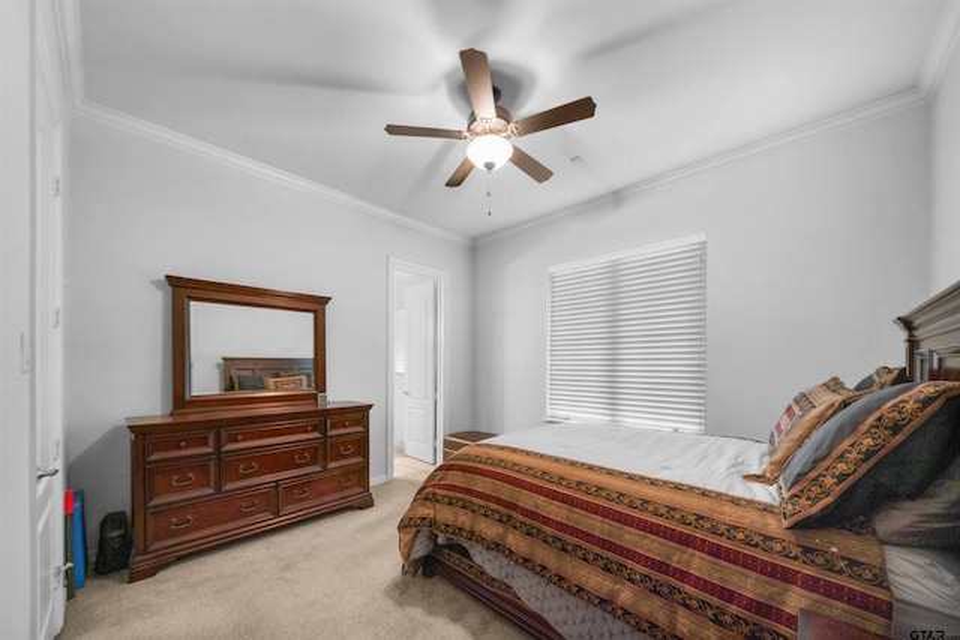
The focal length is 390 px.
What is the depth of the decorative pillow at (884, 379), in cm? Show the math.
Edges: (853, 387), (906, 372)
Physical span ≈ 24.6 cm
Span in the image = √((906 - 853)² + (387 - 372)²) = 55 px
Depth = focal length · physical span / span in the image = 390 · 24.6 / 55 = 174.4 cm
